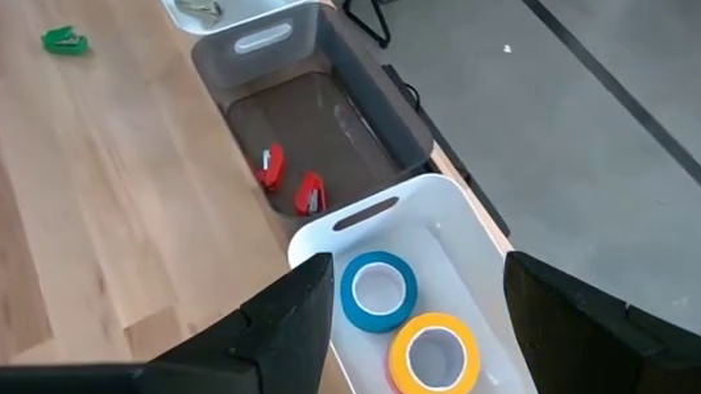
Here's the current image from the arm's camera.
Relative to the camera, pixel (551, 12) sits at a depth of 1.83 m.
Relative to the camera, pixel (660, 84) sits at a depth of 1.68 m.
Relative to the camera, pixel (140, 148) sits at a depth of 0.42 m.
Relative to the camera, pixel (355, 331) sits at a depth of 0.34 m.
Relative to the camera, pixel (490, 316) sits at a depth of 0.33 m.
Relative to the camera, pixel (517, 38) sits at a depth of 1.74 m.
